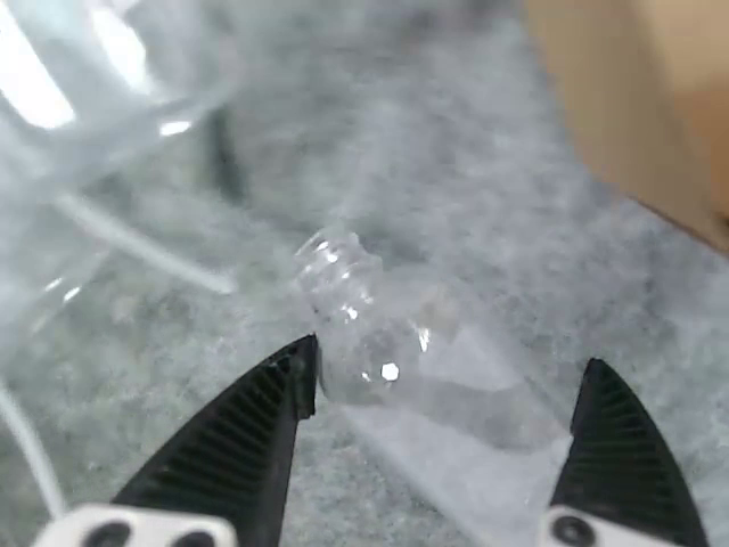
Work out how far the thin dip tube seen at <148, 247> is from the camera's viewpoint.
0.129 m
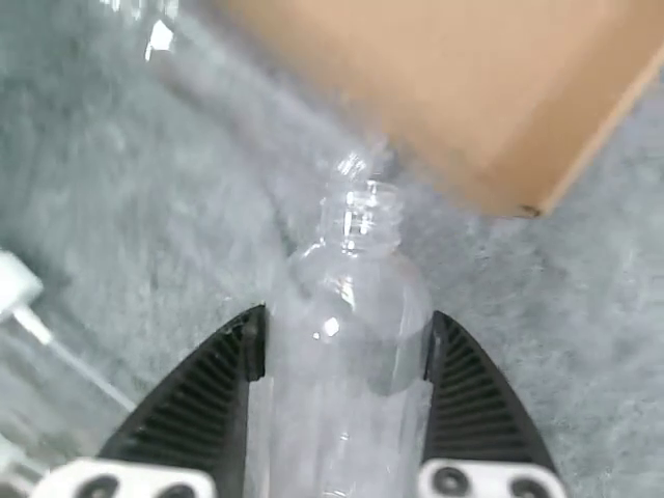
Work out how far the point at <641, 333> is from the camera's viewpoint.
0.232 m
